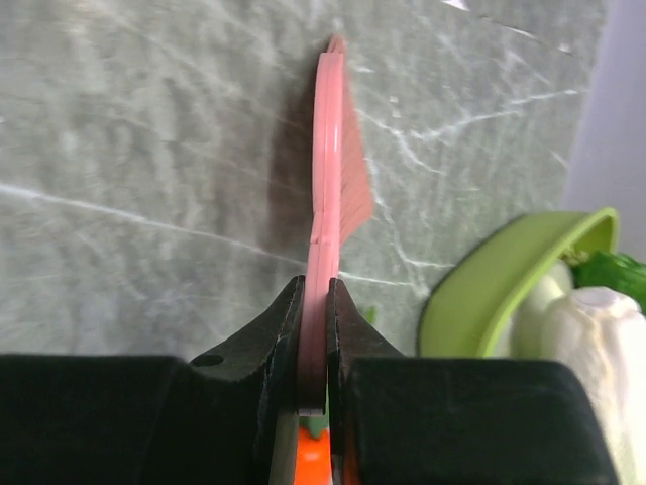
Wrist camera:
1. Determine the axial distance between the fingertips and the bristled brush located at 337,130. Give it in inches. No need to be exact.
Around 2 inches to go.
